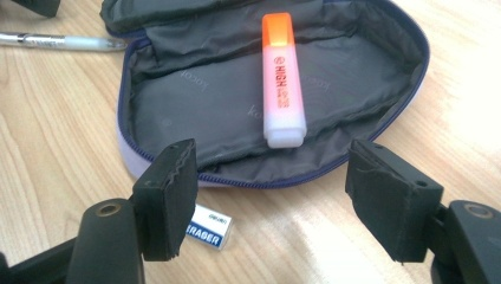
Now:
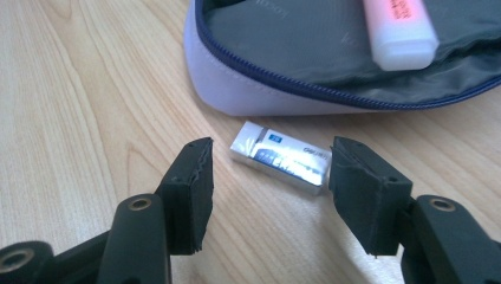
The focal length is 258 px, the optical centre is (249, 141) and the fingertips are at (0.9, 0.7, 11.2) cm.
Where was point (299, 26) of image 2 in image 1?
[216, 99]
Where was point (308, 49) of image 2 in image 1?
[221, 121]
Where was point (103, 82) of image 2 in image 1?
[42, 152]
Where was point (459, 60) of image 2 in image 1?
[328, 135]
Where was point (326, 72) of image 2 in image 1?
[232, 145]
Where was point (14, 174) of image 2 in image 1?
out of view
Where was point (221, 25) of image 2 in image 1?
[150, 98]
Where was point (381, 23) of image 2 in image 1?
[268, 110]
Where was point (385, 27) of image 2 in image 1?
[270, 116]
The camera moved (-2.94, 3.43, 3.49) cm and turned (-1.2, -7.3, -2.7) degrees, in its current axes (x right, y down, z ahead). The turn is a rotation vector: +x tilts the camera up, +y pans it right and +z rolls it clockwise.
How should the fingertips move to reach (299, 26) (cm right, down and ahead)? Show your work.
Same point in image 1: (216, 99)
Lens distortion: small
Without the rotation = (216, 99) rotated by (1.2, 7.3, 2.7) degrees = (251, 93)
Shift in y = 93 - 26 = 67 px
Pixels from centre = 93 - 141 = -48 px
Depth = (focal length * move down - pixels from centre * move ahead) / shift = (258 * 3.43 - (-48) * 3.49) / 67 = (884.94 - (-167.52)) / 67 = 1052.46 / 67 = 15.7 cm
Right of the camera = (x - centre x) * depth / focal length = (299 - 249) * 15.7 / 258 = 3.0 cm
Down from the camera = (y - centre y) * depth / focal length = (26 - 141) * 15.7 / 258 = -7.0 cm
From the fingertips = (right, down, depth) - fingertips = (3.0, -7.0, 15.7) - (0.9, 0.7, 11.2) = (2.1, -7.7, 4.5) cm
Would the fingertips close on that exact spot? no
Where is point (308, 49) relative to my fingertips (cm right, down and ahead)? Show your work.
Same point in image 1: (221, 121)
Lens distortion: small
Without the rotation = (221, 121) rotated by (1.2, 7.3, 2.7) degrees = (255, 115)
Shift in y = 115 - 49 = 66 px
Pixels from centre = 115 - 141 = -26 px
Depth = (focal length * move down - pixels from centre * move ahead) / shift = (258 * 3.43 - (-26) * 3.49) / 66 = (884.94 - (-90.74)) / 66 = 975.68 / 66 = 14.8 cm
Right of the camera = (x - centre x) * depth / focal length = (308 - 249) * 14.8 / 258 = 3.4 cm
Down from the camera = (y - centre y) * depth / focal length = (49 - 141) * 14.8 / 258 = -5.3 cm
From the fingertips = (right, down, depth) - fingertips = (3.4, -5.3, 14.8) - (0.9, 0.7, 11.2) = (2.5, -6.0, 3.6) cm
Would the fingertips close on that exact spot? no
